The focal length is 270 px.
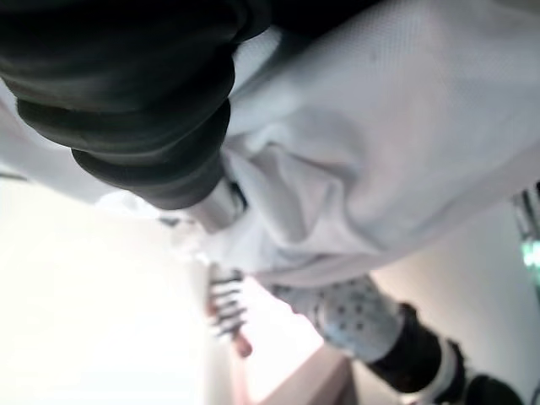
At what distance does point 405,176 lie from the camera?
10.0 cm

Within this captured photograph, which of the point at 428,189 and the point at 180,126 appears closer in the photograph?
the point at 180,126

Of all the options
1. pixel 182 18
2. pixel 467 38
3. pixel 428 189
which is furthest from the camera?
pixel 428 189

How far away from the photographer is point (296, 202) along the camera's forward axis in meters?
0.11

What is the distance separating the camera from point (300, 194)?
0.355ft

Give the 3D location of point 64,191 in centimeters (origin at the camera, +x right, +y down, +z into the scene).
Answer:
(-10.2, -1.3, 14.1)

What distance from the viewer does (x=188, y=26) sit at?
0.166 feet

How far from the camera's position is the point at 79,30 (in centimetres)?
4.3

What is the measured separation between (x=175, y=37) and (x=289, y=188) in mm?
68

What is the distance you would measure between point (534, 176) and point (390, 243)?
6.4 cm

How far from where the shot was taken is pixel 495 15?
0.08 m

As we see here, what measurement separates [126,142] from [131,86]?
0.046 feet

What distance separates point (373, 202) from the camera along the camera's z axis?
0.11 metres

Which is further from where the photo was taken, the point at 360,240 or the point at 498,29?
the point at 360,240

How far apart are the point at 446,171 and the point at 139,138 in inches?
4.21

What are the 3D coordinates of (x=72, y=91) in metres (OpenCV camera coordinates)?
(-0.036, -0.024, 0.052)

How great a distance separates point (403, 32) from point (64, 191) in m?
0.16

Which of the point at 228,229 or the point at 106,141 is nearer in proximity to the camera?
the point at 106,141

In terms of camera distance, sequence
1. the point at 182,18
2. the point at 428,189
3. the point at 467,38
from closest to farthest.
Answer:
the point at 182,18
the point at 467,38
the point at 428,189

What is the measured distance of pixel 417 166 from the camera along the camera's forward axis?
0.10 metres

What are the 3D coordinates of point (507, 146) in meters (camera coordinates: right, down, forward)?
(0.092, -0.025, 0.098)

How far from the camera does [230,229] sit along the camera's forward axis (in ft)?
0.44

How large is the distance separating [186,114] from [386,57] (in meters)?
0.06
